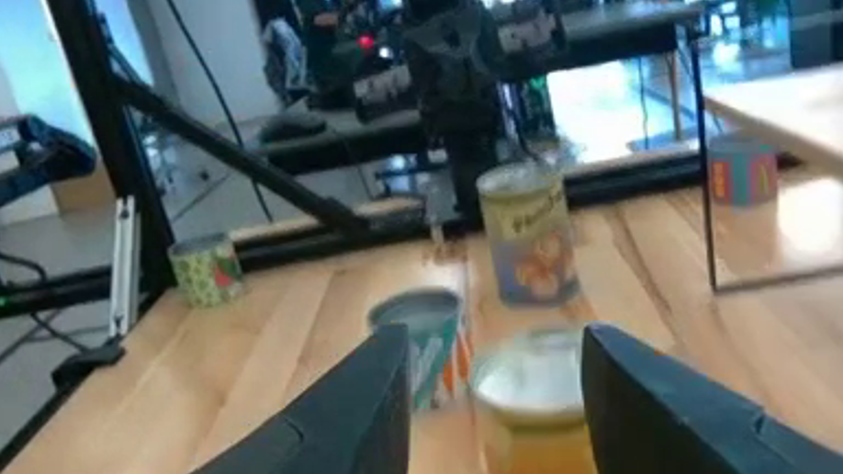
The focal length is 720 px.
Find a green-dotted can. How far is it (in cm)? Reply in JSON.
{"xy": [203, 255], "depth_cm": 69.6}
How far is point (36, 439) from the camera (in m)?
0.517
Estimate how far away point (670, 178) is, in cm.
75.4
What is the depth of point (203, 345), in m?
0.617
